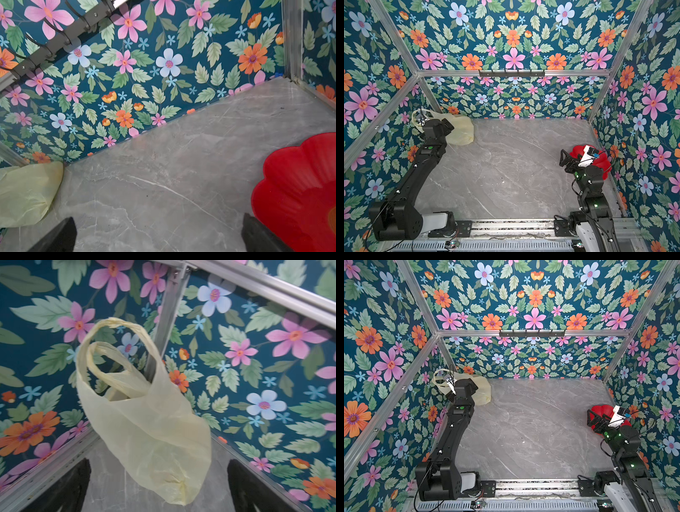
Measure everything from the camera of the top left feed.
Q1. How much do the fingers need to go left or right to get in line with the red flower-shaped plastic dish near (325, 166)? Round it.
A1. About 29 centimeters to the right, I think.

Q2. How far is it, along the gripper's heading, from the fingertips to the red flower-shaped plastic dish near (325, 166)? Round it.
A2. Looks like 18 centimeters.

